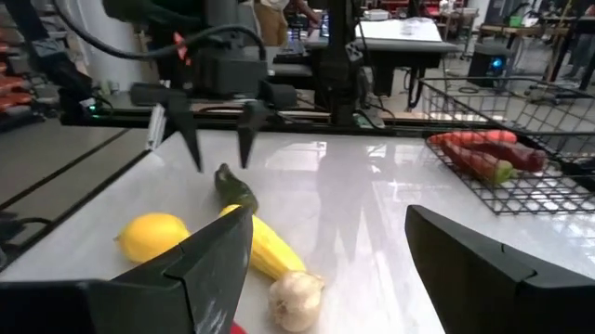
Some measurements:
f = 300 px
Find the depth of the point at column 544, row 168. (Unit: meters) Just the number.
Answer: 0.493
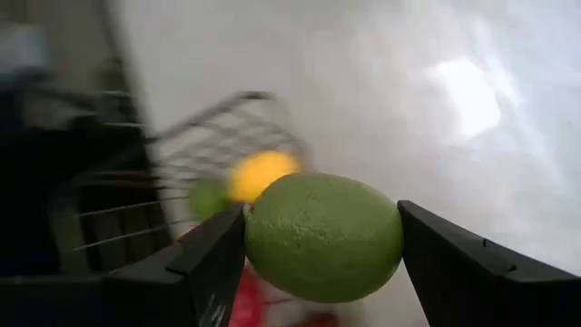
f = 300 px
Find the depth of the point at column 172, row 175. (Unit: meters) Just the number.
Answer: 0.353
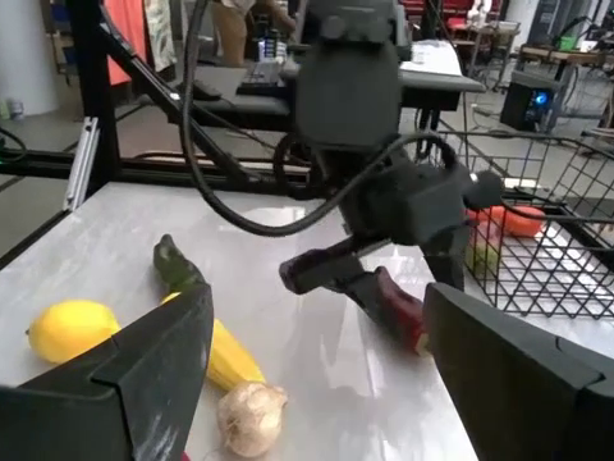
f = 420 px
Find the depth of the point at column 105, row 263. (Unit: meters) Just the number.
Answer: 0.467
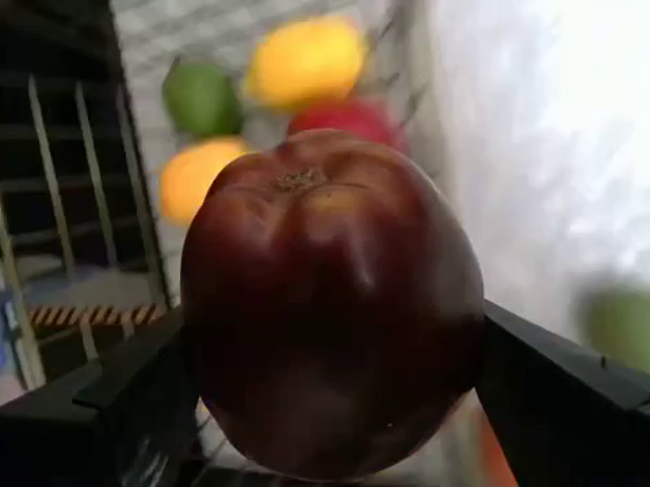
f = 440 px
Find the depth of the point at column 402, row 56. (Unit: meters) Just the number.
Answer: 0.254
